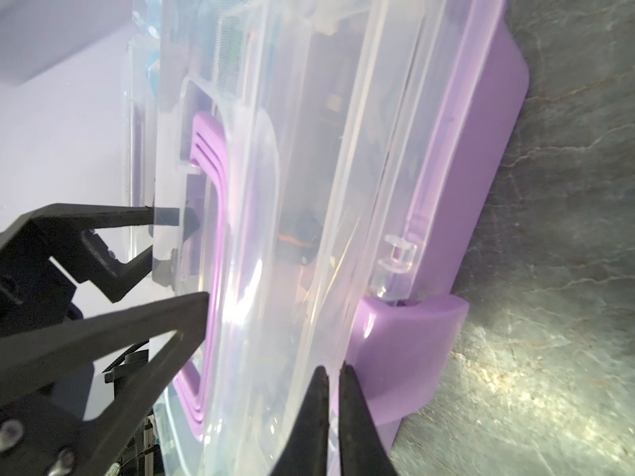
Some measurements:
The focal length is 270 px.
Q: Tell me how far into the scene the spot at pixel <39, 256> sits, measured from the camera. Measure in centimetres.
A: 14.7 centimetres.
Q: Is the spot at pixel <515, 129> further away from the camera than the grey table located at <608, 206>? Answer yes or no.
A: Yes.
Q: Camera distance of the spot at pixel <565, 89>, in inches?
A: 4.3 inches.
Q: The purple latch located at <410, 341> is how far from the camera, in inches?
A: 3.6 inches.
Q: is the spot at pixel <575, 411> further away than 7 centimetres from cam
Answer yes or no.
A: Yes.
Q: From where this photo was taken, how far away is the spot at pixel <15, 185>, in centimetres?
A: 59.1 centimetres.
